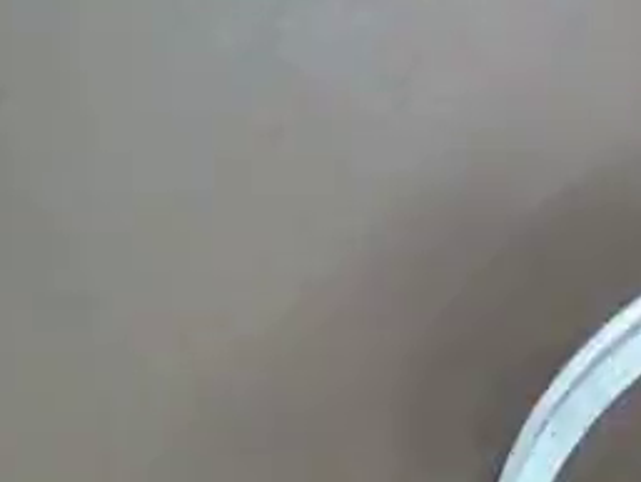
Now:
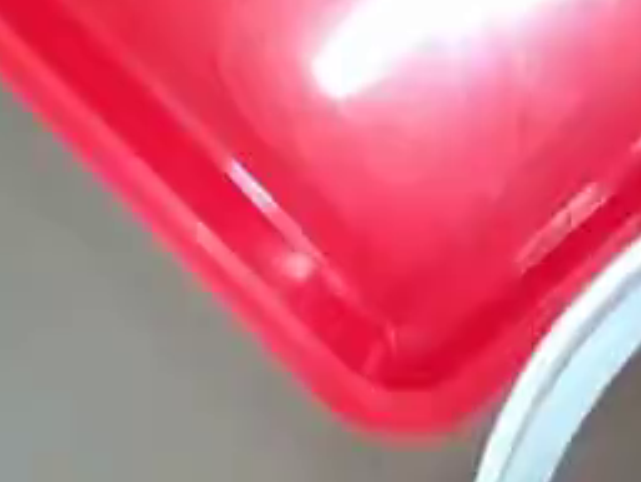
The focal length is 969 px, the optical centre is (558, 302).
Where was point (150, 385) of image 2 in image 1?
out of view
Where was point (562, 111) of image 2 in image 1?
out of view
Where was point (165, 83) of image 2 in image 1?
out of view
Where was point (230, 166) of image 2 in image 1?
out of view
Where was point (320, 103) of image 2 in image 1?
out of view
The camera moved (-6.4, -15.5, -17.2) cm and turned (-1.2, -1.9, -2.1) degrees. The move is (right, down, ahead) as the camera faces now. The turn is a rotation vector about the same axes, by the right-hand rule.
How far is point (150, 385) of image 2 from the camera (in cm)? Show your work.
In image 1: out of view, so can't triangulate
Depth ≈ 34.4 cm
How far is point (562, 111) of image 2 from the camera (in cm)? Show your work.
In image 1: out of view, so can't triangulate
Depth ≈ 31.9 cm
